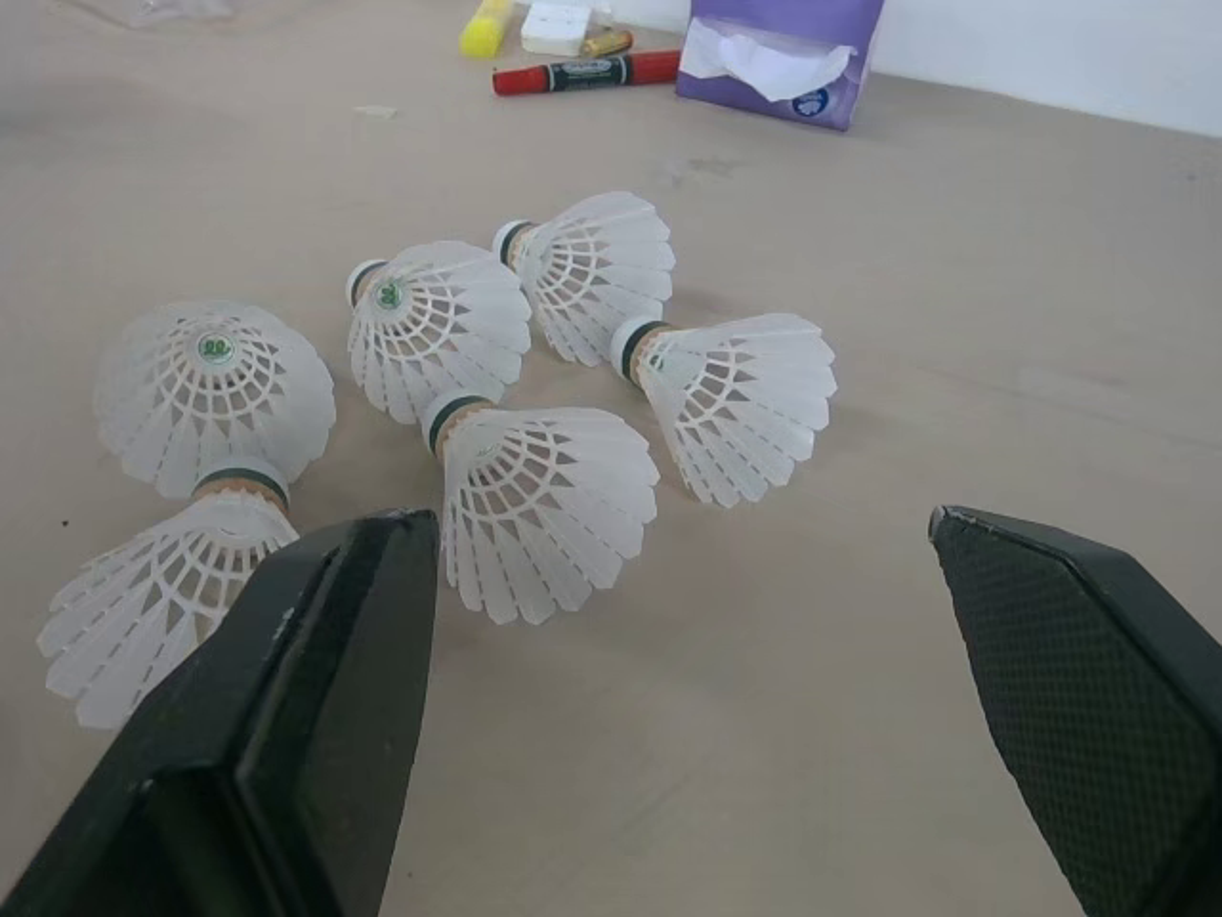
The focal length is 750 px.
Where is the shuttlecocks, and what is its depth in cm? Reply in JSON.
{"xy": [545, 503], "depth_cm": 19.7}
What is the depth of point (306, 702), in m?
0.059
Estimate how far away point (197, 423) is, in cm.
21.5
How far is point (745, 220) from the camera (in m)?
0.377
